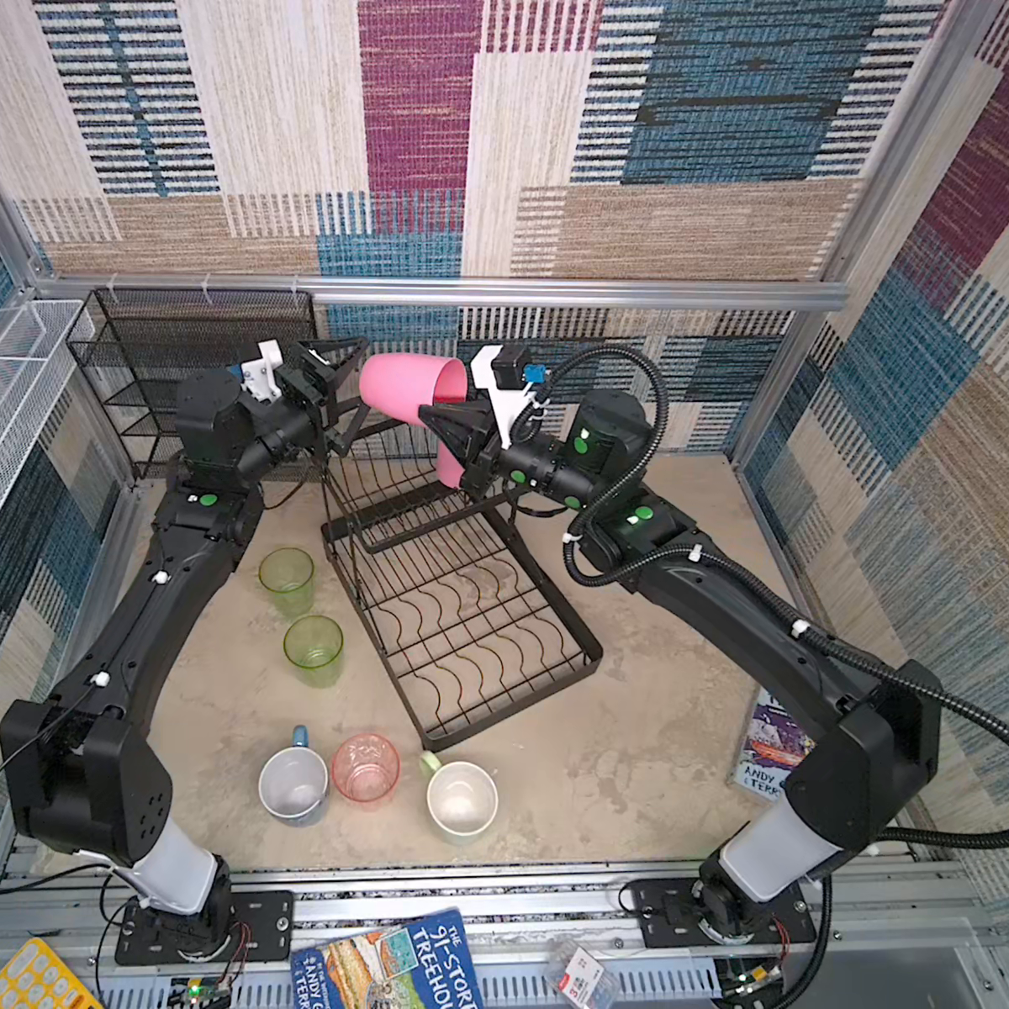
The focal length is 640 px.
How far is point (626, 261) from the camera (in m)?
0.970
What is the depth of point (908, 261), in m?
0.846
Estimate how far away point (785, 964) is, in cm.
72.2
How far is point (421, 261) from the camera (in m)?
0.963
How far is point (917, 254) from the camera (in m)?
0.824
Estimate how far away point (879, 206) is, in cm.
87.2
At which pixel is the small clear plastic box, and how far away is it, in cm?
(578, 974), 69.8 cm
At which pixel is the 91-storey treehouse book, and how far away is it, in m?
(418, 963), 0.703 m
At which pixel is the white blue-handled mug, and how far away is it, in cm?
(293, 780), 82.9 cm
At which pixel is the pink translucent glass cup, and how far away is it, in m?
(366, 766), 0.862 m
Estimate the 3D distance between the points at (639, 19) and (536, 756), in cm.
91.0
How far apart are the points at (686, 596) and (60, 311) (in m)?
0.951
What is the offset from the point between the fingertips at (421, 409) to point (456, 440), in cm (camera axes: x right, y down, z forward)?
3.6, 3.2, -0.1
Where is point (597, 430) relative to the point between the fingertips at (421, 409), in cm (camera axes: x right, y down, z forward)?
14.5, 4.2, -13.7
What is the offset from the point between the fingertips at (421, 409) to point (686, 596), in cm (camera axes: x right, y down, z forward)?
21.9, 18.1, -13.7
